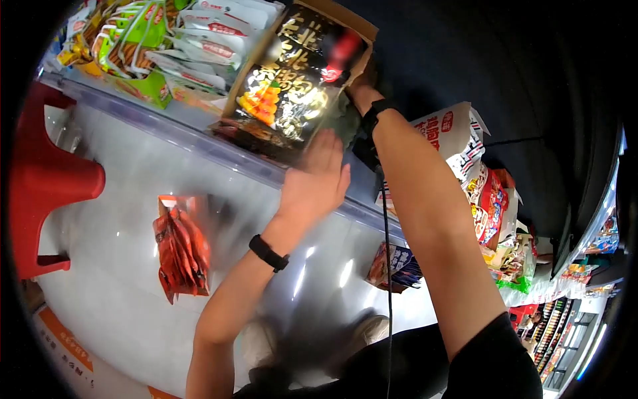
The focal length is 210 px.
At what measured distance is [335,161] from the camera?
1.010 ft

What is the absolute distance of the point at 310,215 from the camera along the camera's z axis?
0.300 metres

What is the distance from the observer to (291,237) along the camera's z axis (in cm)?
29.7

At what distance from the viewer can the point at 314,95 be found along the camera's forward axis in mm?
222

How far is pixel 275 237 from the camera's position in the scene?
0.288m

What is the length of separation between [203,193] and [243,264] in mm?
244

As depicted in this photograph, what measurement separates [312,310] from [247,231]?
0.929 feet

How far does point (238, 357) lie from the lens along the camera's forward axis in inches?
15.00

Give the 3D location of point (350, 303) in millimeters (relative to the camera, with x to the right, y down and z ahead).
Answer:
(85, 306, 548)

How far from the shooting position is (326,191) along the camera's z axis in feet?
0.979

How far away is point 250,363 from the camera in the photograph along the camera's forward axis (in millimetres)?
377

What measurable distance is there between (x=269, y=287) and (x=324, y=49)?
502 millimetres

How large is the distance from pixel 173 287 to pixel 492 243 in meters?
0.769

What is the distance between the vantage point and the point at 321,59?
0.212 meters

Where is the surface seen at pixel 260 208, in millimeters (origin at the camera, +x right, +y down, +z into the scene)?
(-136, 19, 442)

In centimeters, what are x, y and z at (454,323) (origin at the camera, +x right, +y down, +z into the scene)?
(11.3, 10.5, 12.2)

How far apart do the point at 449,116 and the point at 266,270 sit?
391 mm
